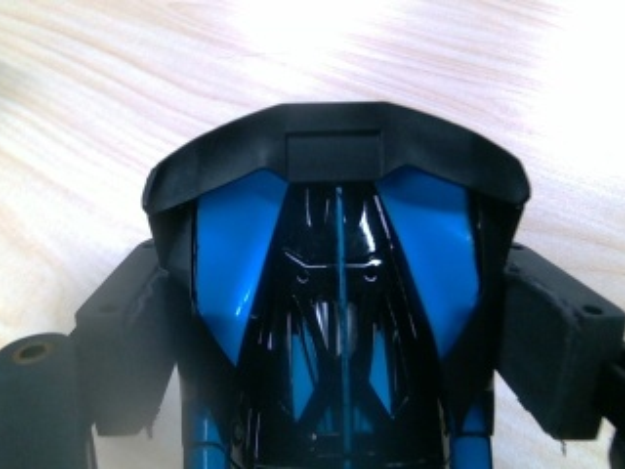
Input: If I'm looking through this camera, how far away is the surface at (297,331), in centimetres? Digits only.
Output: 7.9
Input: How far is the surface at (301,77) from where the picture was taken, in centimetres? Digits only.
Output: 21.8
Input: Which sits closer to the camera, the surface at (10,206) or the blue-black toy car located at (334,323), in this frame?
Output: blue-black toy car located at (334,323)
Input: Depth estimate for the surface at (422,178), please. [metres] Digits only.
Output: 0.075
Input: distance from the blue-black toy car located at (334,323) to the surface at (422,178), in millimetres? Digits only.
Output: 30
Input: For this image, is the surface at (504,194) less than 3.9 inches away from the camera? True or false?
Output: True
